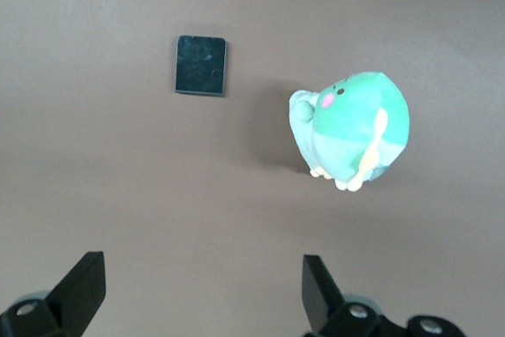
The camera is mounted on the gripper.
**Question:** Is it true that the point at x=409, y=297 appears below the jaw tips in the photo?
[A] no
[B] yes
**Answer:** B

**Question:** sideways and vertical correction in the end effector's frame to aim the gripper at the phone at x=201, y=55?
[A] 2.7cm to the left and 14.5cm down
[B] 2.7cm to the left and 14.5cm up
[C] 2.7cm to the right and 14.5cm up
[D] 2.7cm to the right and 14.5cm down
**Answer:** B

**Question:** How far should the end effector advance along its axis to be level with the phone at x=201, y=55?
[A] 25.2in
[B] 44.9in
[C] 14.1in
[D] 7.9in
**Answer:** C

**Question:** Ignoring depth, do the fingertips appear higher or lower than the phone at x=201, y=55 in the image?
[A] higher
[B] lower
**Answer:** B

